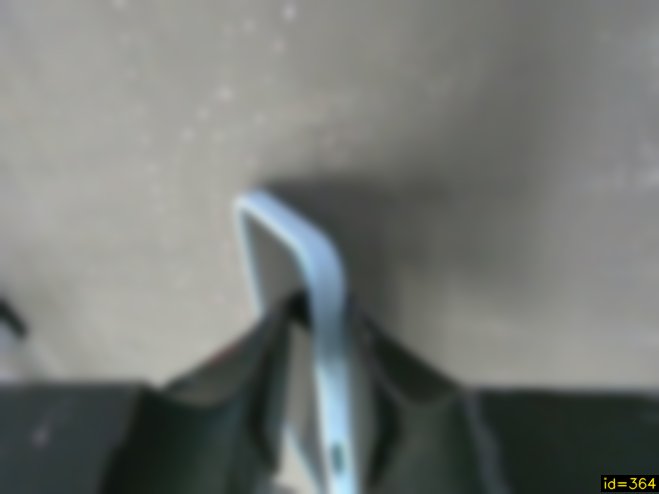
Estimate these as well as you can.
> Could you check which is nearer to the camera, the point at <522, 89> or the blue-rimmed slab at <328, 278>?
the point at <522, 89>
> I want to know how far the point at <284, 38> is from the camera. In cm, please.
14.0 cm
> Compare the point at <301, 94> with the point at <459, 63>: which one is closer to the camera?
the point at <459, 63>
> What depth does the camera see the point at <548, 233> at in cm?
12.8 cm
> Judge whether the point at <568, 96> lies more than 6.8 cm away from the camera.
yes
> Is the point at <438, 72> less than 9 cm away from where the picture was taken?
no
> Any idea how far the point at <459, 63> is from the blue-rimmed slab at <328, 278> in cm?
7.7 cm
